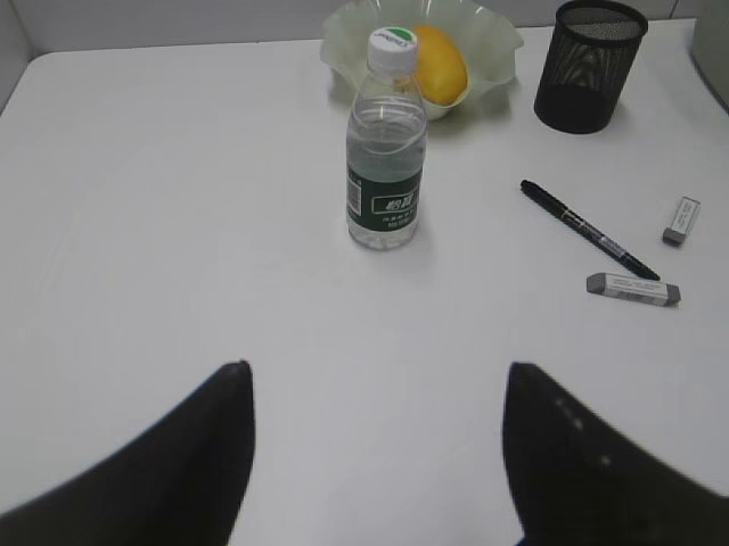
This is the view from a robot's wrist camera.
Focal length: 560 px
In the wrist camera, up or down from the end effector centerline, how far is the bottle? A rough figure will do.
up: 1 inch
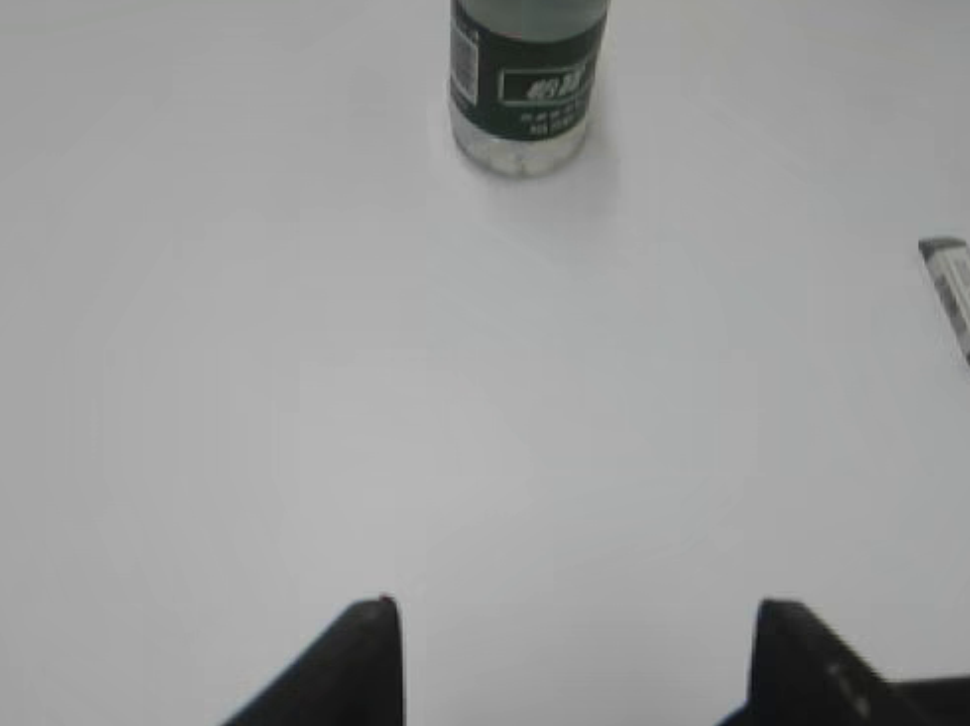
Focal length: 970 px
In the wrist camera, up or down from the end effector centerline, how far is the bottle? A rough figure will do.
up: 3 inches
